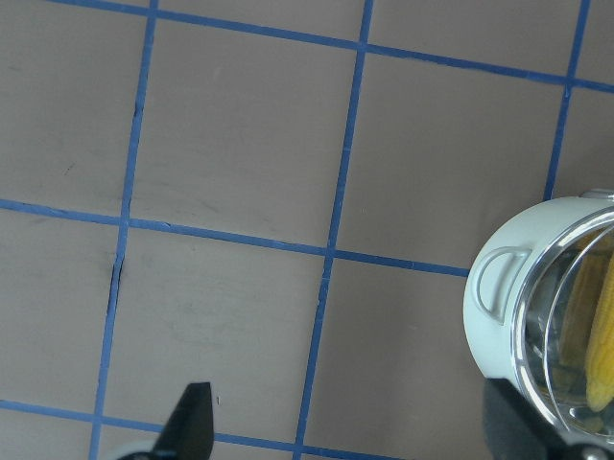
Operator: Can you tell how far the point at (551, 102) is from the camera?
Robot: 20.2 in.
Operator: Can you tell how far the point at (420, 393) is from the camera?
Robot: 20.9 in.
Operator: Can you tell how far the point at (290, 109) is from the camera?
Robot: 20.1 in.
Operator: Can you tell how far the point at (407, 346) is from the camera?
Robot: 20.8 in.
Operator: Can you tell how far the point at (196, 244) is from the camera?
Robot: 20.4 in.
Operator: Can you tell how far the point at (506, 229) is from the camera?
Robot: 19.2 in.
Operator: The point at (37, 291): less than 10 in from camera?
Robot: No.
